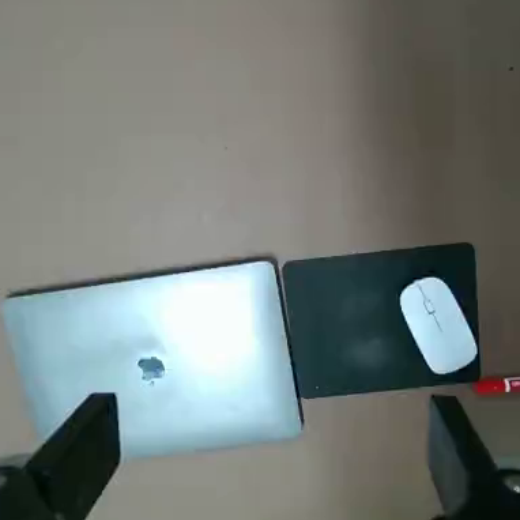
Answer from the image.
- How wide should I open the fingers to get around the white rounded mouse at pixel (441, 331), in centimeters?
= 5.8
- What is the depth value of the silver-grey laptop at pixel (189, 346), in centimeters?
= 58.0
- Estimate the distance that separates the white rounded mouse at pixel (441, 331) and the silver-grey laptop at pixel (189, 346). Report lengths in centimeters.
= 27.3
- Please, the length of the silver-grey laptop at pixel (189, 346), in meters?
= 0.303
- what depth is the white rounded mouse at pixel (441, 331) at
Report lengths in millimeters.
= 560
